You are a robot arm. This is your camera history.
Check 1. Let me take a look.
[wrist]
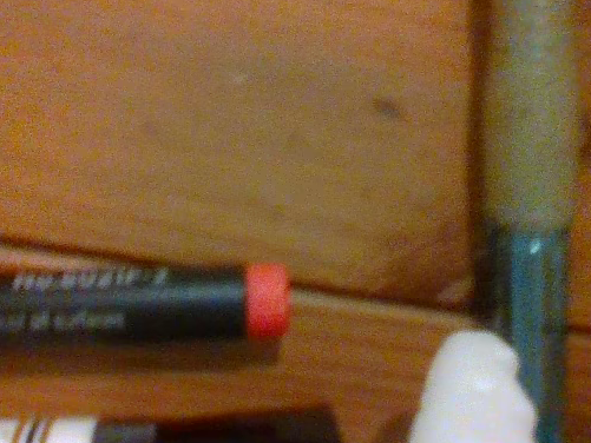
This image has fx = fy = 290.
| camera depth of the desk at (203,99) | 9.0 cm |
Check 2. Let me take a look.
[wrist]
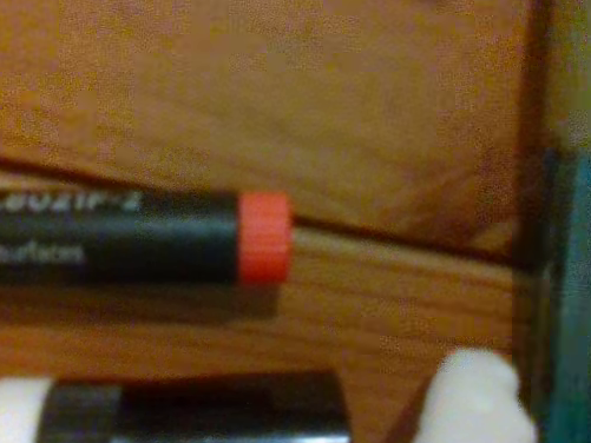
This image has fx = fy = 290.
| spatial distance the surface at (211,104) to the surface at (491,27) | 8.2 cm |
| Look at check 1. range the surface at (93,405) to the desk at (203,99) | 10.6 cm |
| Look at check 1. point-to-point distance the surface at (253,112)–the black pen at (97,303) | 7.3 cm |
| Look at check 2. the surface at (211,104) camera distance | 7.6 cm |
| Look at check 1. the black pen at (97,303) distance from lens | 8.1 cm |
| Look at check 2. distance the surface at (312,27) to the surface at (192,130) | 4.3 cm |
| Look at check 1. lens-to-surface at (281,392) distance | 10.0 cm |
